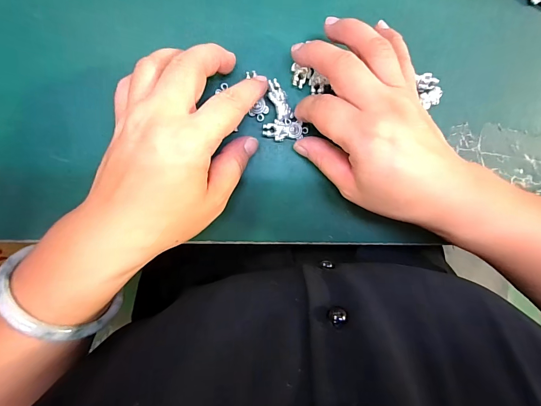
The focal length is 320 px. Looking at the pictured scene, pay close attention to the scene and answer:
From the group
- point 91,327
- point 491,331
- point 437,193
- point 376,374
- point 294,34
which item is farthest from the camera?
point 294,34

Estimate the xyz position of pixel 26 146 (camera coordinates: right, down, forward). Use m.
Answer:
(-0.163, -0.038, 0.235)

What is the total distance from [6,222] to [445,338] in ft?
0.936

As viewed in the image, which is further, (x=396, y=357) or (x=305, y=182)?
(x=305, y=182)

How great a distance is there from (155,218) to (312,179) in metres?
0.119

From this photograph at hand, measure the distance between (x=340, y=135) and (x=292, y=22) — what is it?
11.0 cm

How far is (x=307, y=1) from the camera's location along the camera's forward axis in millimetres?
237

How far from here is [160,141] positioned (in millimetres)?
177

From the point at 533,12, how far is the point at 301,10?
18.8 centimetres

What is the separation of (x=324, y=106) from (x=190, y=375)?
16.0 cm

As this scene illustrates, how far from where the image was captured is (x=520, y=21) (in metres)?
0.242

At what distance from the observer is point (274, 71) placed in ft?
0.784

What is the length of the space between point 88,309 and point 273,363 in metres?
0.116

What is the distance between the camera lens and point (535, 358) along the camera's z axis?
5.90 inches

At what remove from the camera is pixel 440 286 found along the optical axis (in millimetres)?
185

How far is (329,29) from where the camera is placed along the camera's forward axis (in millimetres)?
206

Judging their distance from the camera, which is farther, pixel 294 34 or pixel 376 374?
pixel 294 34

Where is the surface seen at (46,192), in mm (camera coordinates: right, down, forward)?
(-152, -7, 235)

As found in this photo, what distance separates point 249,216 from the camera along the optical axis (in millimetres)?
247

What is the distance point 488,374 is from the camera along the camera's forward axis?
143mm

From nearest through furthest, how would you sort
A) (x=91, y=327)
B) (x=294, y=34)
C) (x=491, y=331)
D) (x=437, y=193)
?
1. (x=491, y=331)
2. (x=437, y=193)
3. (x=91, y=327)
4. (x=294, y=34)

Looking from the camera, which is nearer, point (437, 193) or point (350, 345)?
point (350, 345)

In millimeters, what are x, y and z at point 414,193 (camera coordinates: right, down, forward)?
(86, -6, 186)
